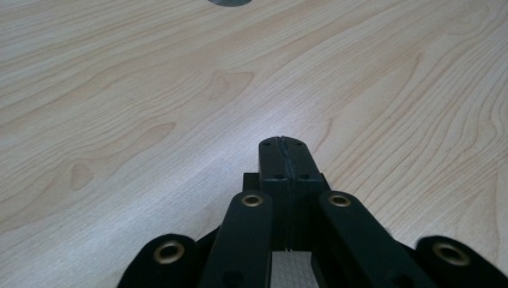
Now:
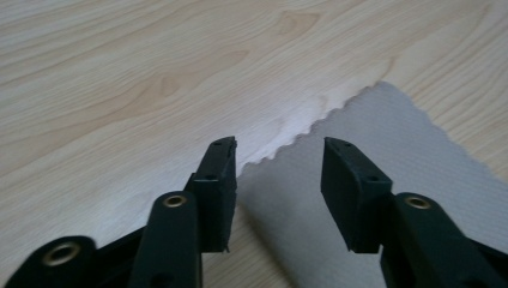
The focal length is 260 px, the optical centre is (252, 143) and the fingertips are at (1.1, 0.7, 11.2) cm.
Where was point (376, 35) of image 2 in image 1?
[314, 93]
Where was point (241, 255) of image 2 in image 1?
out of view
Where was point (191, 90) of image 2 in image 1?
[106, 179]
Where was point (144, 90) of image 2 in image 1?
[50, 184]
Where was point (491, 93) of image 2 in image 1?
[427, 152]
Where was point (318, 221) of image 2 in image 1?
out of view
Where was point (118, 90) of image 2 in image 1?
[16, 187]
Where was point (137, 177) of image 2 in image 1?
out of view
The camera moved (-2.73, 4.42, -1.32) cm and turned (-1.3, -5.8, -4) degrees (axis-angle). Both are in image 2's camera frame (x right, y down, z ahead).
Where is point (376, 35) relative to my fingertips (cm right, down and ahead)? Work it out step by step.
Same point in image 1: (314, 93)
Lens distortion: small
With the camera's turn undone = (314, 93) rotated by (1.3, 5.8, 4) degrees = (347, 91)
Disparity in y = 91 - 35 = 56 px
Pixels from centre = 91 - 143 = -52 px
Depth = (focal length * move down - pixels from centre * move ahead) / disparity = (260 * 4.42 - (-52) * (-1.32)) / 56 = (1149.2 - 68.64) / 56 = 1080.56 / 56 = 19.3 cm
Right of the camera = (x - centre x) * depth / focal length = (376 - 252) * 19.3 / 260 = 9.2 cm
Down from the camera = (y - centre y) * depth / focal length = (35 - 143) * 19.3 / 260 = -8.0 cm
Offset = (right, down, depth) - fingertips = (9.2, -8.0, 19.3) - (1.1, 0.7, 11.2) = (8.1, -8.7, 8.1) cm
Between the fingers? no
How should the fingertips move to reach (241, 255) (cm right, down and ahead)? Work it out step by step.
Same point in image 1: out of view, so can't triangulate
Depth by eye: about 12.2 cm
Right of the camera = (x - centre x) * depth / focal length = (241 - 252) * 12.2 / 260 = -0.5 cm
Down from the camera = (y - centre y) * depth / focal length = (255 - 143) * 12.2 / 260 = 5.3 cm
Offset = (right, down, depth) - fingertips = (-0.5, 5.3, 12.2) - (1.1, 0.7, 11.2) = (-1.6, 4.6, 1.0) cm
Between the fingers? no
